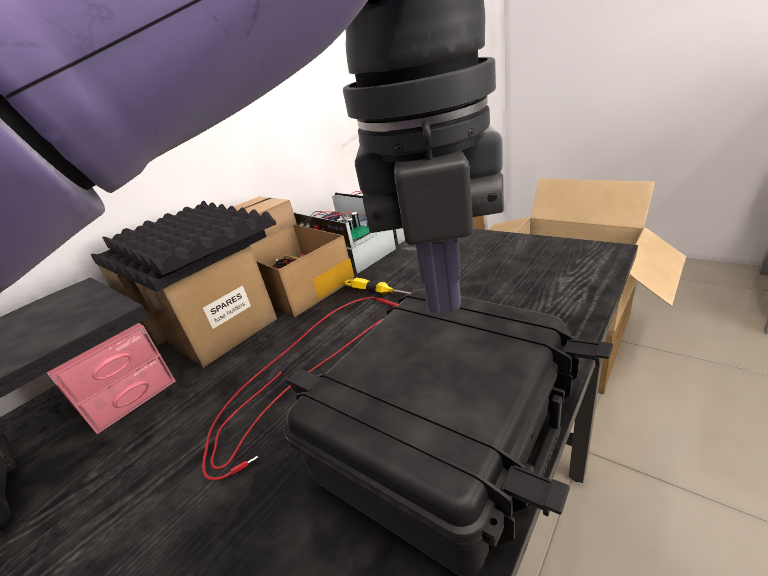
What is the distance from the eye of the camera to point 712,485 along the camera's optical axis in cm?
108.8

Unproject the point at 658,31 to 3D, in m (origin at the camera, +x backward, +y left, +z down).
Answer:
(-1.719, -1.207, -1.128)

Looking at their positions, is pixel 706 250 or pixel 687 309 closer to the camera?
pixel 687 309

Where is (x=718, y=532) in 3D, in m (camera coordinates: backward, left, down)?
(-0.991, -0.848, 0.620)

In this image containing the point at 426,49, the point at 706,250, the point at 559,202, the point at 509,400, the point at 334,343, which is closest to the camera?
the point at 426,49

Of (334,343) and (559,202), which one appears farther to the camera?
(559,202)

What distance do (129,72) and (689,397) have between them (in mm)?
1724

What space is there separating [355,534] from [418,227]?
1.180 feet

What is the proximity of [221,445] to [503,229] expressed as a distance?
4.507ft

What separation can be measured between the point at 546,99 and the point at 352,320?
197.2 centimetres

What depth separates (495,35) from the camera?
6.519 feet

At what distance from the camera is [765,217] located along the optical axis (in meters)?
1.81

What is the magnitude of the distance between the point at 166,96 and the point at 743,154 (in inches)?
94.81

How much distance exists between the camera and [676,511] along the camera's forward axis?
1048 mm

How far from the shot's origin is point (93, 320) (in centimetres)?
60.2

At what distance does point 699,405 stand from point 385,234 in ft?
4.04

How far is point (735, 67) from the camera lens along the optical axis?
163.6 cm

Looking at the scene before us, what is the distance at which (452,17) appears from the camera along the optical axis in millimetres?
145

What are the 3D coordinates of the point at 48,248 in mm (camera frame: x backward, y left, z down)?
(-111, 96, -11)

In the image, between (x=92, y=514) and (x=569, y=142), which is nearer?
(x=92, y=514)

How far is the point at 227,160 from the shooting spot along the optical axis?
97.3 centimetres

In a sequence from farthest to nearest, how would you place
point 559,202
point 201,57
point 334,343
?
point 559,202 > point 334,343 > point 201,57

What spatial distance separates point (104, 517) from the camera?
0.47 m
